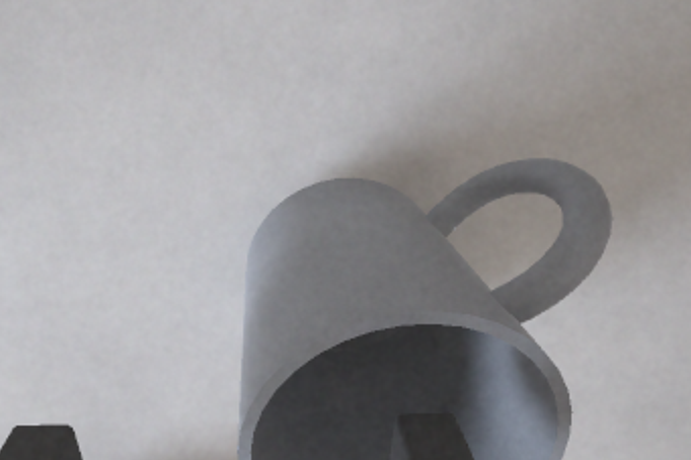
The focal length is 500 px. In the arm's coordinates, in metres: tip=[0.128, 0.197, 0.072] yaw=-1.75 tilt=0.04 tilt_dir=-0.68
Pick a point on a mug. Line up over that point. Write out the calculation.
Mug: pixel (355, 390)
Going straight down, the gripper lands at: (245, 275)
Offset right in the picture ≈ 0.040 m
Offset up in the picture ≈ -0.035 m
Picture right, in the arm's axes = (cos(yaw), sin(yaw)) = (cos(-1.75), sin(-1.75)) = (-0.178, -0.984)
Picture up, in the arm's axes = (-sin(yaw), cos(yaw)) = (0.984, -0.178)
Move = offset right · picture right + offset up · picture up = 0.040 · (-0.178, -0.984) + (-0.035) · (0.984, -0.178) = (-0.042, -0.033) m
Goal = tip + move = (0.128, 0.197) + (-0.042, -0.033) = (0.086, 0.164) m
Length of the move = √((-0.042)² + (-0.033)²) = 0.053 m
Already lined up (within 0.02 m)? 0.053 ≥ 0.02, so no
